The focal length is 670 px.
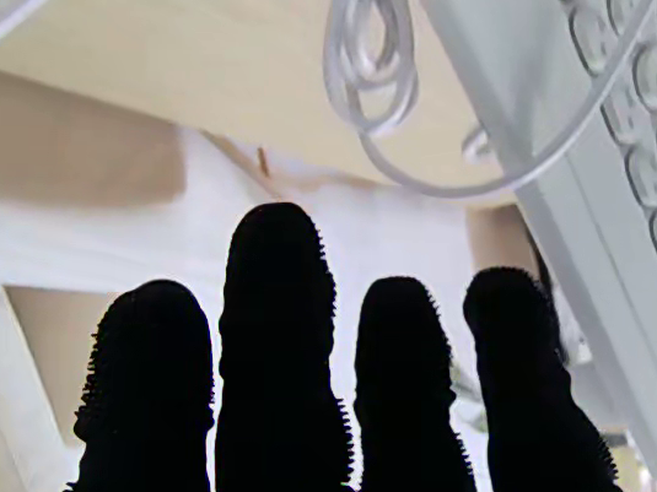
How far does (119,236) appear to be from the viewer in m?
0.625

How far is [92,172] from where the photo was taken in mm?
618

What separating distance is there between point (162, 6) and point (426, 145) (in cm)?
37.0

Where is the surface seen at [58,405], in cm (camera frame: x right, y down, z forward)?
(-19.0, 11.7, 54.2)

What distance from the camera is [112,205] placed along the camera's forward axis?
0.626 m

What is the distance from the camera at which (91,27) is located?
0.530 m

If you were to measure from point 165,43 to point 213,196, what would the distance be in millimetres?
198

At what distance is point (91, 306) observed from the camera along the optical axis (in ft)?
1.925

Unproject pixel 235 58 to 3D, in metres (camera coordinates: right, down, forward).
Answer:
(-0.072, -0.154, 0.583)

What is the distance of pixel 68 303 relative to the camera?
57.2 centimetres

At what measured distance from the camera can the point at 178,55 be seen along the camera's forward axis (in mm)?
574

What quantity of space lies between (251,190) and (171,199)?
113 millimetres

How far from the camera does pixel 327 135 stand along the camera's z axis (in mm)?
763

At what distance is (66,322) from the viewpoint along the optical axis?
567mm

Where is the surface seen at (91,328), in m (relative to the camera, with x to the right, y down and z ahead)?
(-0.180, 0.065, 0.581)
